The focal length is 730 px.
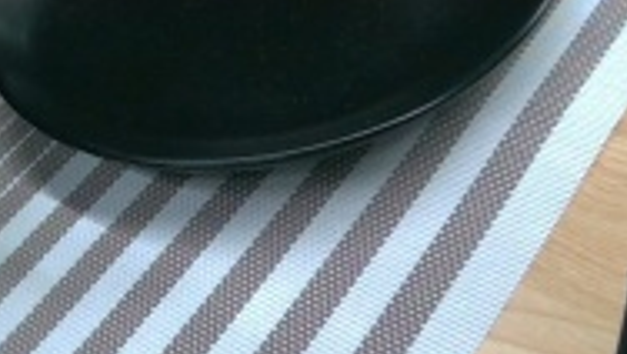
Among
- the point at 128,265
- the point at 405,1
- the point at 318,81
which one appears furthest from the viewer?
the point at 405,1

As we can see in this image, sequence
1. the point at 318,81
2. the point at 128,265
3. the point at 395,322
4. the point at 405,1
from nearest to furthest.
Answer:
the point at 395,322, the point at 128,265, the point at 318,81, the point at 405,1

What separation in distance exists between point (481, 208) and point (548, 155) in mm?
28

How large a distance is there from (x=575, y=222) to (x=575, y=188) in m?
0.012

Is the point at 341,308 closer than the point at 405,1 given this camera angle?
Yes

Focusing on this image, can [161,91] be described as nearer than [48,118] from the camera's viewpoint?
No

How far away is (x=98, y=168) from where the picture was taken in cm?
24.8

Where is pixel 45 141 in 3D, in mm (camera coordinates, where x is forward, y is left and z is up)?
(260, 100, 13)

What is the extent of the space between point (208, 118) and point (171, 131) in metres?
0.014

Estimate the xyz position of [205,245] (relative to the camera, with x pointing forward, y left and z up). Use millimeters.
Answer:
(222, 34, -21)

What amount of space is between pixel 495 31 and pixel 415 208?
0.060m

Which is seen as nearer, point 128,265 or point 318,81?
point 128,265

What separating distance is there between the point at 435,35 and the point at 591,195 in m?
0.075

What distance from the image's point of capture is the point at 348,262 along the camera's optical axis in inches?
8.39

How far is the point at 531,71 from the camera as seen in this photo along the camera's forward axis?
25.5 centimetres

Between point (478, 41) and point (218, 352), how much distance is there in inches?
4.87

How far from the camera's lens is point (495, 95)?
24.9cm

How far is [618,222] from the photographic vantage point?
21.4 centimetres

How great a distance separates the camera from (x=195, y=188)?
0.237 m

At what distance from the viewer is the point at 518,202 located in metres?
0.221

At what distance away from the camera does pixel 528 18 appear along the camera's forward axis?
231 millimetres

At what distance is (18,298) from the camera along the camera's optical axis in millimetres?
215

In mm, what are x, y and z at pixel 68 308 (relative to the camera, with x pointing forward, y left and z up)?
(211, 75, -40)
